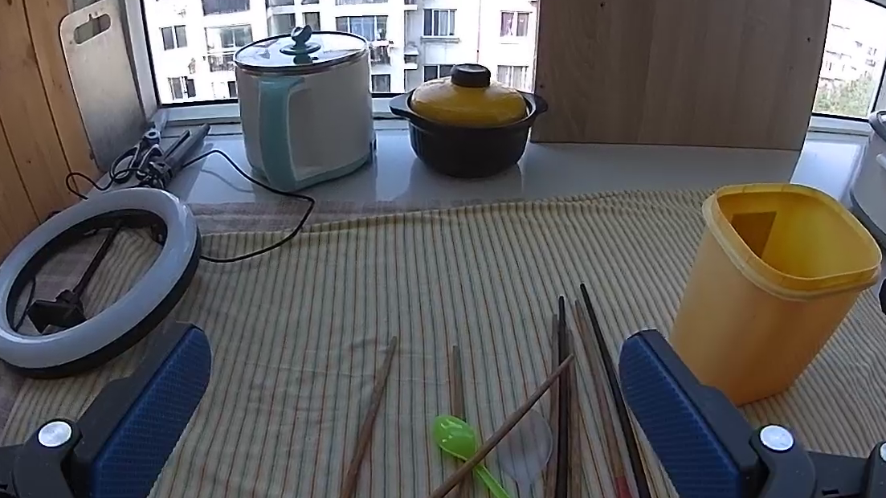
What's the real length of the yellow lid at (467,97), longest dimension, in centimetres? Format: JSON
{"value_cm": 13.9}
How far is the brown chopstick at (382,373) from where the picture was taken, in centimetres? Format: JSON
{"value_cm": 34.6}
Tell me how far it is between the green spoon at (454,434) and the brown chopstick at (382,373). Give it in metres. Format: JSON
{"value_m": 0.076}
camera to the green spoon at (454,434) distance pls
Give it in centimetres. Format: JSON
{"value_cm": 29.3}
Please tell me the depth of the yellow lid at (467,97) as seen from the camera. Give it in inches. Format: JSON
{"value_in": 22.7}
